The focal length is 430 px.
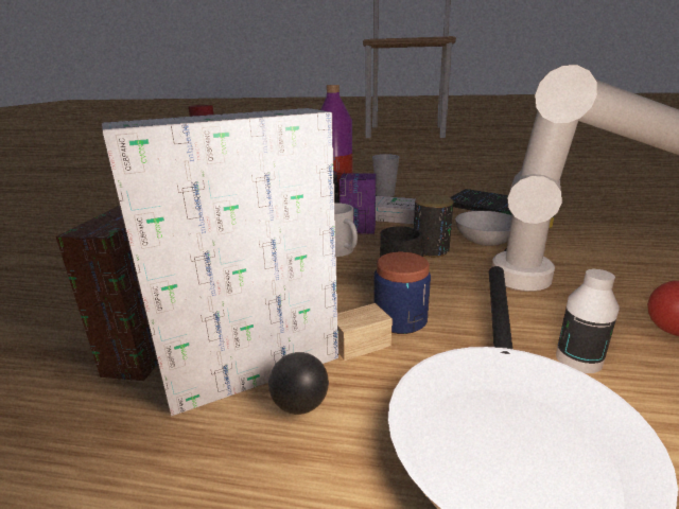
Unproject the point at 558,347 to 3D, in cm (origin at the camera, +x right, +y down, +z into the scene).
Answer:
(28.2, 12.0, 55.0)

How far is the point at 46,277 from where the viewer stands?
807 mm

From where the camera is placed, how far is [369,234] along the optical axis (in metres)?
0.97

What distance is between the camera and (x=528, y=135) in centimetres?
218.4

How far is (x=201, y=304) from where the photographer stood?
1.464 ft

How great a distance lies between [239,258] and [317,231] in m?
0.09

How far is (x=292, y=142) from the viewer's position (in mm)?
430

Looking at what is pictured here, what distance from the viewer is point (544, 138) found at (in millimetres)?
634

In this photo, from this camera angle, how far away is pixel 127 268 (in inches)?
19.34

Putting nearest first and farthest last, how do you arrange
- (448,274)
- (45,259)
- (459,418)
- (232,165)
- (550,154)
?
(232,165) → (459,418) → (550,154) → (448,274) → (45,259)

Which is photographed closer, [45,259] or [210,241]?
[210,241]

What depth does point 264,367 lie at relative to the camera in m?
0.51

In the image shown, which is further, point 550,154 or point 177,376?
point 550,154

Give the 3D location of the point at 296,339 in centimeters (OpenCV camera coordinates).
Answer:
(-5.2, 10.4, 52.1)

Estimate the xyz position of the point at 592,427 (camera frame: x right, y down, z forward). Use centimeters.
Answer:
(25.9, 17.7, 43.7)

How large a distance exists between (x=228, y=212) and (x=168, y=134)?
3.57 inches

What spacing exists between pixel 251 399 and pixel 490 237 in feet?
1.88

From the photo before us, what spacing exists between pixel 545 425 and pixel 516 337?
16.5cm

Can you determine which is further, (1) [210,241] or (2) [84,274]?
(2) [84,274]

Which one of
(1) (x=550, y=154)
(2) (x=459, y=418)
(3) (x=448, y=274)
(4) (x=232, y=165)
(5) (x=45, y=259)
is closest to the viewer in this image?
(4) (x=232, y=165)

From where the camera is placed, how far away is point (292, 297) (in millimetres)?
496

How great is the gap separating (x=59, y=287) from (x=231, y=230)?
521mm

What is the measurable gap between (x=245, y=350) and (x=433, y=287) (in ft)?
1.20
